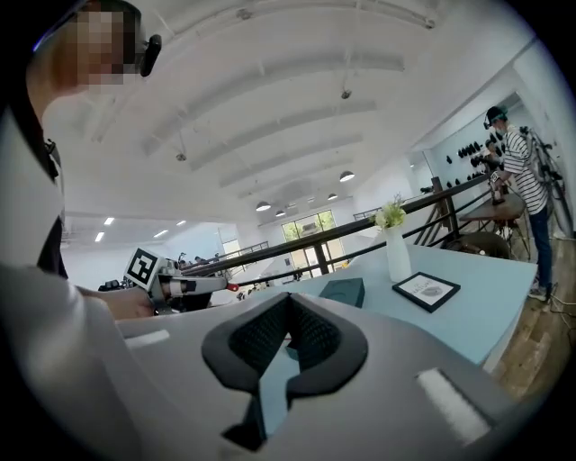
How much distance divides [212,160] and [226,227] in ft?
10.560

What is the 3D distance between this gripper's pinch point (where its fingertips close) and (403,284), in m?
0.568

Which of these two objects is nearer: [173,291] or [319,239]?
[173,291]

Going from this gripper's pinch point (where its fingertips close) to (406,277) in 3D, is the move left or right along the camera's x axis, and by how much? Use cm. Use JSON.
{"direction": "right", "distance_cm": 47.7}

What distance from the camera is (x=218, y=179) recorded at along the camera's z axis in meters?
4.342

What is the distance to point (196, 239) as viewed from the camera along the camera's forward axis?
5.552m

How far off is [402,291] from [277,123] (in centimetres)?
390.2

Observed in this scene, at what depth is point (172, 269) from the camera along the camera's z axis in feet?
0.672

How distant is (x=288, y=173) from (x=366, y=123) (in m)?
3.328

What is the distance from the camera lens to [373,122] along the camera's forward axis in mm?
3268

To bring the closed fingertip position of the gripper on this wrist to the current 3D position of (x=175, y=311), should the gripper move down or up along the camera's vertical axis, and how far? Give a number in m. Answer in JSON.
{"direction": "down", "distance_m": 0.103}

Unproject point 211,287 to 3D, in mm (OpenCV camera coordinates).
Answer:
(-144, 111, 215)

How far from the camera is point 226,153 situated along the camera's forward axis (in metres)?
3.317

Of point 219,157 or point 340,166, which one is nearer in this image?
point 219,157

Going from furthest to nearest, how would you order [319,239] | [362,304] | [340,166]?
[340,166] > [319,239] > [362,304]

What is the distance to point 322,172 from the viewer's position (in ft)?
18.982

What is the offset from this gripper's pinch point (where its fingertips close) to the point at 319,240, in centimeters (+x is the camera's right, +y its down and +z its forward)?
(21.9, 5.0, 86.6)

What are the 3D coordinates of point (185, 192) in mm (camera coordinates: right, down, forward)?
(-3254, -1070, 3526)

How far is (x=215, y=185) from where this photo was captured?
4.520 meters

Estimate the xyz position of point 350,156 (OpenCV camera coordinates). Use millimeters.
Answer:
(2480, -2937, 5019)

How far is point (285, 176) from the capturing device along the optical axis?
5.394 metres

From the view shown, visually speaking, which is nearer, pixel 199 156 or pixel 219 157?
pixel 199 156

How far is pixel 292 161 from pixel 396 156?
3398 mm

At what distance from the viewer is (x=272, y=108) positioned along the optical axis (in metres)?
2.426

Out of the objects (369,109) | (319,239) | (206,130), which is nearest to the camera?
(319,239)

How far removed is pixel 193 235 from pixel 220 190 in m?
2.725

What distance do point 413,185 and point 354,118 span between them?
8.441ft
